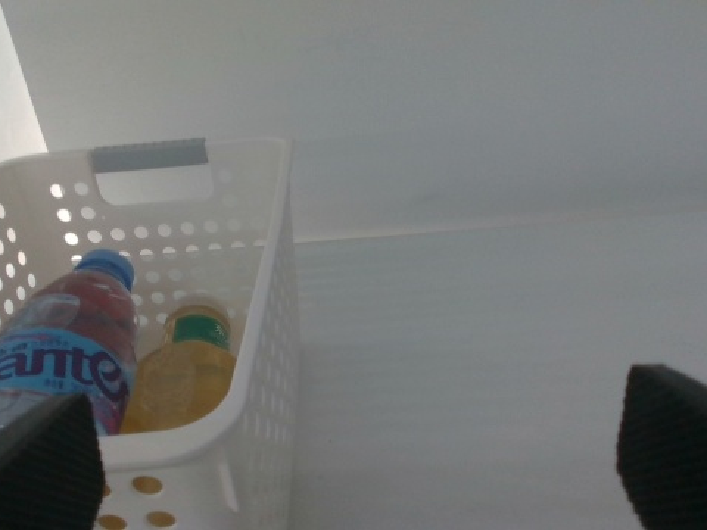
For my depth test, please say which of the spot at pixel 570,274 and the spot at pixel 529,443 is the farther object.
The spot at pixel 570,274.
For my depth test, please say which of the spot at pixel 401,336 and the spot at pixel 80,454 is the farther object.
The spot at pixel 401,336.
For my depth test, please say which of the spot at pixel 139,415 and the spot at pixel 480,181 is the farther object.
The spot at pixel 480,181.
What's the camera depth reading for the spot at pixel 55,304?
303 millimeters.
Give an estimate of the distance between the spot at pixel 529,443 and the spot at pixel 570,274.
180 millimeters.
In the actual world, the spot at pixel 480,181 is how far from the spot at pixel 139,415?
395 millimeters.
